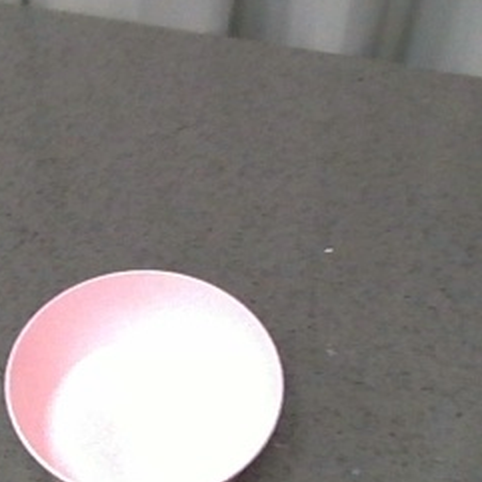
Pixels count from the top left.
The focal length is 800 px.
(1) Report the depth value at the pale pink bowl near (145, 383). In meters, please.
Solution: It's 0.398 m away.
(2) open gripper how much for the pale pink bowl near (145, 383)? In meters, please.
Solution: It measures about 0.116 m.
